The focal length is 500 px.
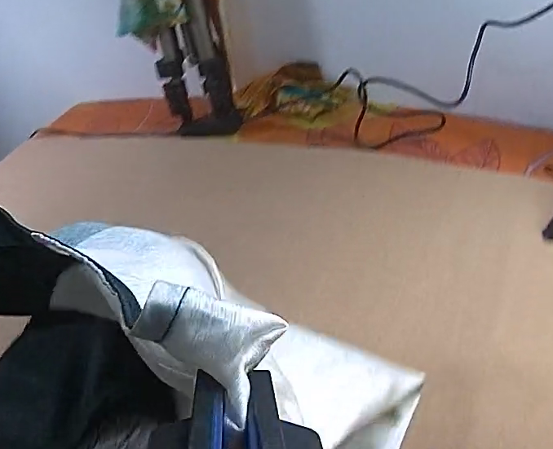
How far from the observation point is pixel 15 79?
731 millimetres

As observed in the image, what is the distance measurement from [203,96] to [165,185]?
13.2 cm

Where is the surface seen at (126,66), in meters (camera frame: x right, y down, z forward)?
(-0.188, -0.206, 0.607)

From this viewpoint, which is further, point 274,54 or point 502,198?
point 274,54

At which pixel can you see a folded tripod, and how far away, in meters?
[195, 0], 0.430 meters

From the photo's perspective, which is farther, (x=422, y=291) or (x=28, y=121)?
(x=28, y=121)

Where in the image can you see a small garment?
(24, 272)

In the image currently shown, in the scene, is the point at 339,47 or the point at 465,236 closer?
the point at 465,236

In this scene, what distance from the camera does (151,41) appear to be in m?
0.470

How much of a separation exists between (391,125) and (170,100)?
0.754 feet

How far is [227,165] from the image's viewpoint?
1.474 feet

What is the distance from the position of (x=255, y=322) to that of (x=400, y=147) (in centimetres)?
32.6

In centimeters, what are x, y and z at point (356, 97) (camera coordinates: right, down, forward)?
(8.1, -12.7, 49.0)

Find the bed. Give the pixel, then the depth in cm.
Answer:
(464, 272), 30.9 cm

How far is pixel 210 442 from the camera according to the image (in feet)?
0.289

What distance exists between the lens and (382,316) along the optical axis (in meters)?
0.296

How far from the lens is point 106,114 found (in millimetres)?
618

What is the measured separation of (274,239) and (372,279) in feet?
0.269

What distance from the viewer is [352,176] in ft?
1.319

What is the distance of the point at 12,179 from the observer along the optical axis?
53.1cm
